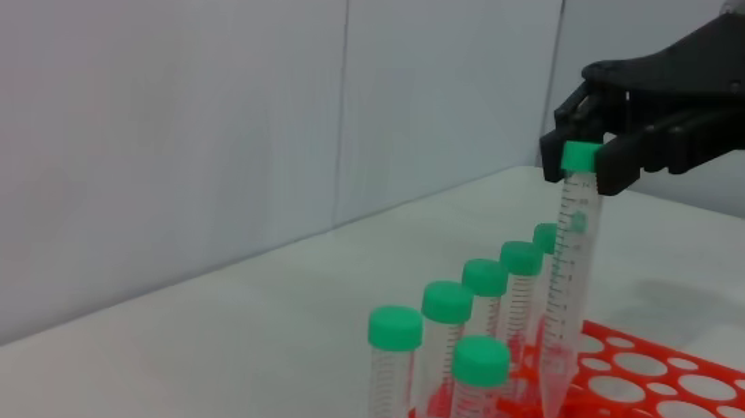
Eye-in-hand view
Query: In the real world, how wide is the cap @ (395, 324)? A rough figure will do. Reply in plain English.
Result: The breadth of the cap @ (395, 324) is about 20 mm.
